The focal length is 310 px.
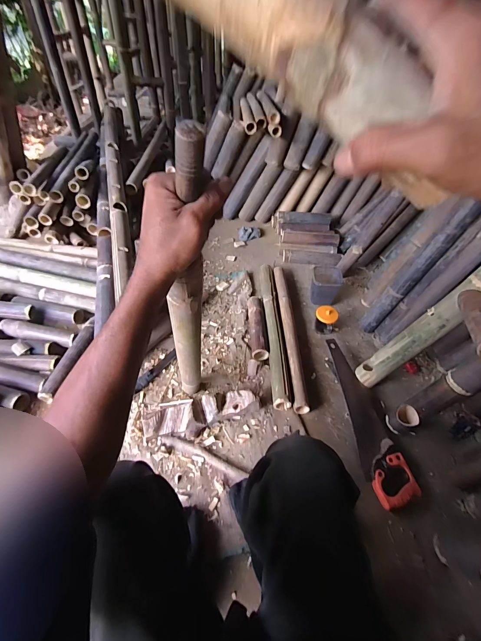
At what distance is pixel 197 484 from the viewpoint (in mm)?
764

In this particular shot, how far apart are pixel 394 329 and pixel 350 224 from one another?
2.404ft

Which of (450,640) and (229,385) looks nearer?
(450,640)

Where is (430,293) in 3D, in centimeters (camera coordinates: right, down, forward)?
(58.7, -8.2, 94.2)

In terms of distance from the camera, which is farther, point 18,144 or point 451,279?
point 18,144

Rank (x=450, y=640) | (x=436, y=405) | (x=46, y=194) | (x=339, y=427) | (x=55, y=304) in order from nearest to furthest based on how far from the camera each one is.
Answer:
1. (x=450, y=640)
2. (x=436, y=405)
3. (x=339, y=427)
4. (x=55, y=304)
5. (x=46, y=194)

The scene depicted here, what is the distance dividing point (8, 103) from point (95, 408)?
158.8 cm

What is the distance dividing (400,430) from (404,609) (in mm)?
394

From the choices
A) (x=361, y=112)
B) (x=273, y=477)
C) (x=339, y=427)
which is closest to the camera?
(x=361, y=112)

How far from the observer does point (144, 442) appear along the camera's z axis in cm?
82.8

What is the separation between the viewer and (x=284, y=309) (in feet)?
3.786

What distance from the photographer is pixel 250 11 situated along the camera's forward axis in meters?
0.167

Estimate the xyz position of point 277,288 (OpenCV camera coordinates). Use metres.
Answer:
(0.150, -0.130, 1.232)

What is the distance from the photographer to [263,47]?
0.177 metres

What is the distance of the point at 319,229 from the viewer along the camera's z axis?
1.522 metres

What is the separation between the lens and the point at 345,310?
1214mm

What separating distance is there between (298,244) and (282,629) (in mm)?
1258

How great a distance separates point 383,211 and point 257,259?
552 mm

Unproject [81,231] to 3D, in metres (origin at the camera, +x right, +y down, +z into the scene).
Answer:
(-0.728, -0.408, 1.398)

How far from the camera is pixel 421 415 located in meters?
0.805

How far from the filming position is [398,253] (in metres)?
1.108

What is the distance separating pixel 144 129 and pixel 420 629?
107.07 inches

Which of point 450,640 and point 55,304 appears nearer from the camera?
point 450,640
